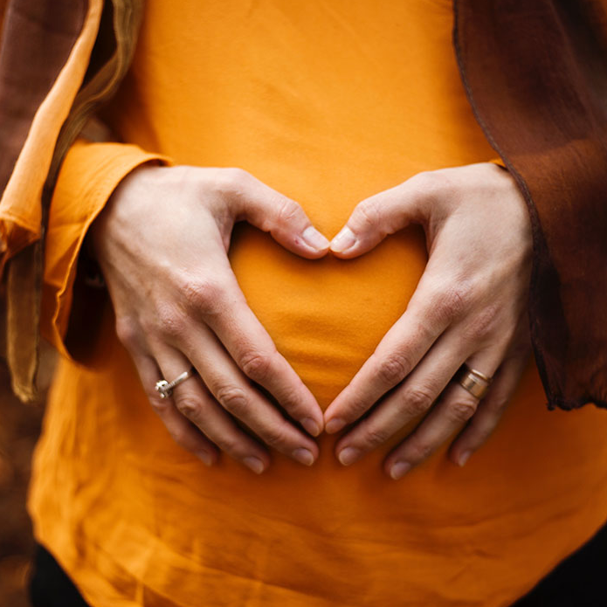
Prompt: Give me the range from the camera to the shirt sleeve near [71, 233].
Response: around 48 centimetres

